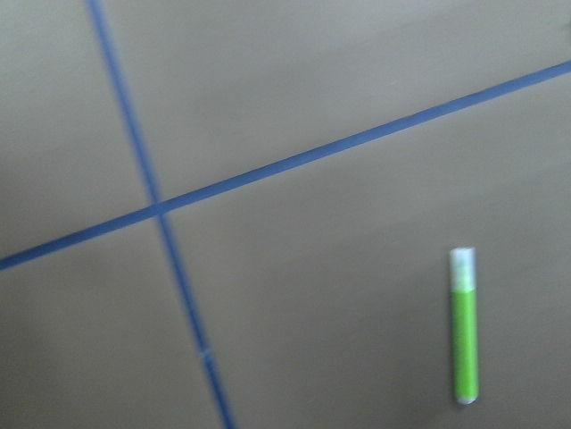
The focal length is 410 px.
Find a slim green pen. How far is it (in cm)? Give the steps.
Pixel: (465, 319)
Edges: (462, 247), (466, 404)
Size in pixels = √((466 - 462)² + (404 - 247)²) = 157 px
Real size ≈ 14.0 cm
Depth = focal length × real size / size in pixels = 410 × 14.0 / 157 = 36.6 cm
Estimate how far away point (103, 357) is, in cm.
37.2
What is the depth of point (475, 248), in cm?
37.1
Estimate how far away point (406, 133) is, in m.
0.37
